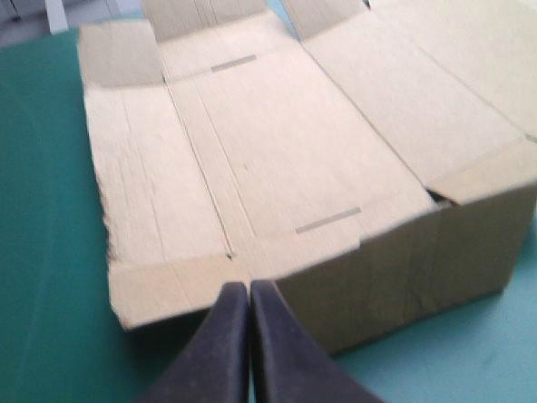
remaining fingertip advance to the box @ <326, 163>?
12 in
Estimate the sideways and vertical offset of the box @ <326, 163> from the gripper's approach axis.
right: 3 in; down: 2 in
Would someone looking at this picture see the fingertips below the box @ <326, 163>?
yes
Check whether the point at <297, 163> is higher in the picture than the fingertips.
yes
